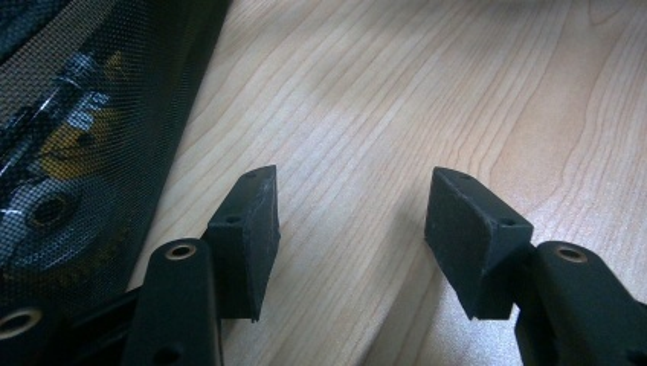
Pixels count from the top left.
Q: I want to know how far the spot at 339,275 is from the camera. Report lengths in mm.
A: 102
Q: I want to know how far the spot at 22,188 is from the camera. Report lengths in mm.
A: 101
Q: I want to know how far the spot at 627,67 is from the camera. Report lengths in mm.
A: 143
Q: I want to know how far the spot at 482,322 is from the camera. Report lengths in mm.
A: 94
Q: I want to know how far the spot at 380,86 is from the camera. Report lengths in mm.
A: 141
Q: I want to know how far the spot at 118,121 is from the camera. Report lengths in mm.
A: 118
